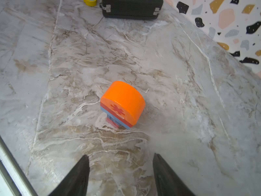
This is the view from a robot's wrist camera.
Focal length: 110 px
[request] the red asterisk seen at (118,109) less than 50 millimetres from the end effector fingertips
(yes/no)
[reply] no
